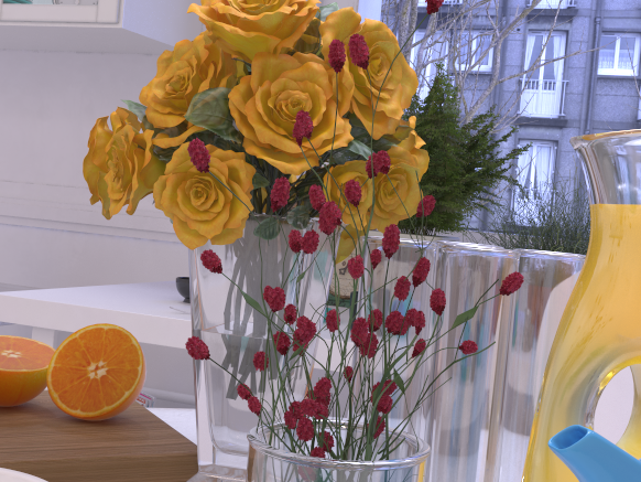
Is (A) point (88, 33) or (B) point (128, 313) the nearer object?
(B) point (128, 313)

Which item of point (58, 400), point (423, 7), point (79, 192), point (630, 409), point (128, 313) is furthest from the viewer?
point (423, 7)

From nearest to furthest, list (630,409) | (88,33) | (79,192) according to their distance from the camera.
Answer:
(630,409), (88,33), (79,192)

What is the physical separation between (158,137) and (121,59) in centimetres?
243

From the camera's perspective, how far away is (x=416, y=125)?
208cm

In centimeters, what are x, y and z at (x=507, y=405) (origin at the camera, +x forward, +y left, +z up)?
(59, -11, -10)

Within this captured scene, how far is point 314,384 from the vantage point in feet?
8.85

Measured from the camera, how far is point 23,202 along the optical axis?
10.0 feet

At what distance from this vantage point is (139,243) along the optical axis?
9.57 feet

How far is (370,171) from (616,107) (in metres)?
5.47

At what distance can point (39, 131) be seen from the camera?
10.0 ft

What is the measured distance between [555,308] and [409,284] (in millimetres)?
191

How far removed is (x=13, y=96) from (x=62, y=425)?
255cm

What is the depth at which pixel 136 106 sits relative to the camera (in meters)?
0.68

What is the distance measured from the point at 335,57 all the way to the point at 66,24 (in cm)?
231

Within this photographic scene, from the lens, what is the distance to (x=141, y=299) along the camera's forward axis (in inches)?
76.9

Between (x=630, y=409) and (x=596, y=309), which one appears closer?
(x=596, y=309)

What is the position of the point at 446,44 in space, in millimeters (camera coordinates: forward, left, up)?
(5998, -779, 1209)

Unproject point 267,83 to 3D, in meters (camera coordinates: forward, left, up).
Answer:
(0.56, 0.03, 0.09)

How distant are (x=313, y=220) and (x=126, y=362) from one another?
22 cm

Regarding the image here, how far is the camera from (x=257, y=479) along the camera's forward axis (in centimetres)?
38

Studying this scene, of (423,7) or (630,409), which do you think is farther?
(423,7)

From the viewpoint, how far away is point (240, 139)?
0.56 metres
